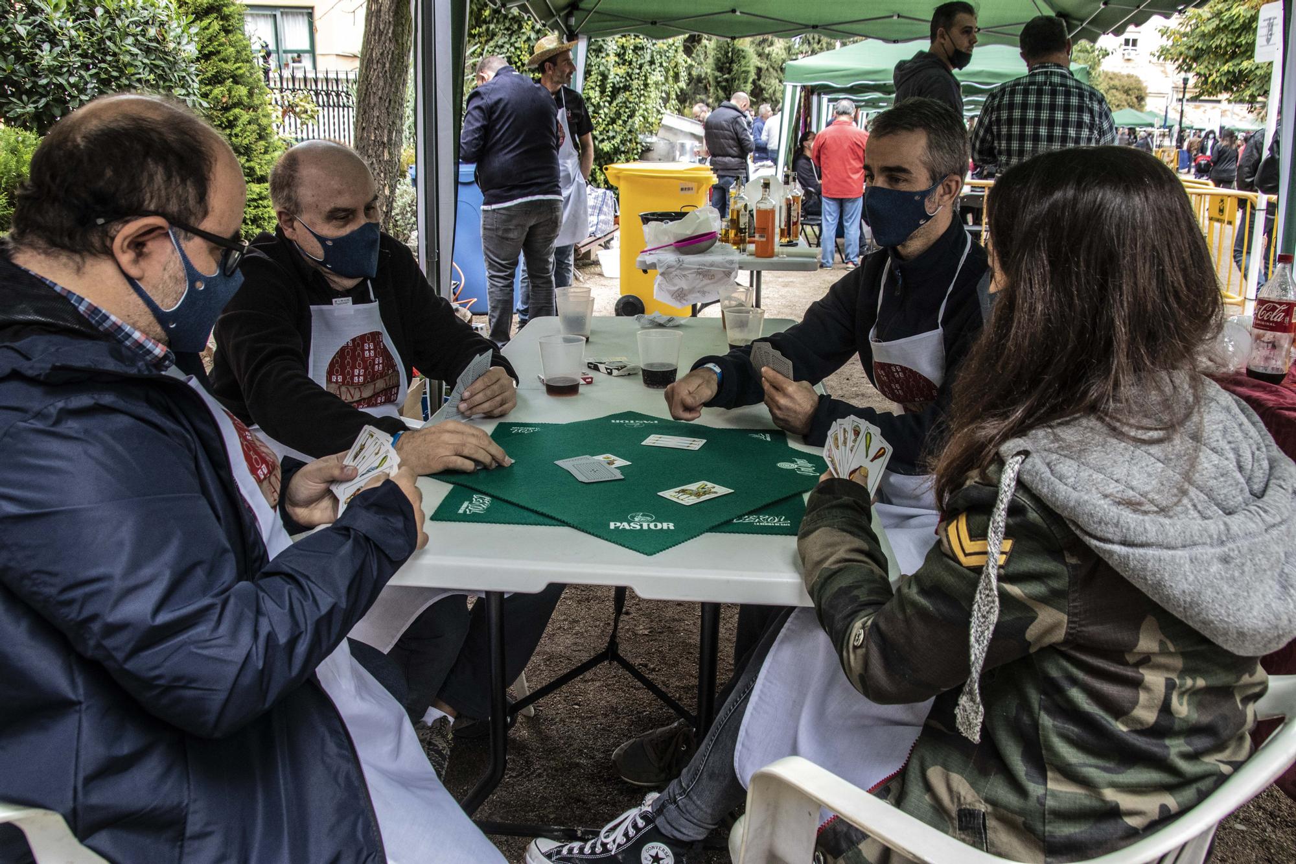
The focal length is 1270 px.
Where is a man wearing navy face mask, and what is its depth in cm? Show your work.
Pixel: (880, 323)
Edge pixels: (740, 654), (946, 105)
Size in pixels = √((946 − 740)² + (654 − 105)²) = 586 px
Physical size ≈ 88.7 cm
Distance from the camera = focal length × physical size / size in pixels = 1270 × 88.7 / 586 = 192.2 cm
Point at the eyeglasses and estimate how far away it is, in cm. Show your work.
Pixel: (224, 243)
Edge pixels: (100, 217), (243, 255)
Size in pixels = √((243 − 100)² + (255 − 217)²) = 148 px
Physical size ≈ 15.3 cm
Distance from the camera = focal length × physical size / size in pixels = 1270 × 15.3 / 148 = 131.3 cm
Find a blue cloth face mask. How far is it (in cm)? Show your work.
Pixel: (192, 303)
Edge pixels: (170, 345), (218, 261)
Size in pixels = √((218 − 170)² + (345 − 261)²) = 97 px
Physical size ≈ 9.8 cm
Distance from the camera = focal length × physical size / size in pixels = 1270 × 9.8 / 97 = 128.3 cm
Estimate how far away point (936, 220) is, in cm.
192.3
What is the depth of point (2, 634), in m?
1.044
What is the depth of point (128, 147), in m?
1.203
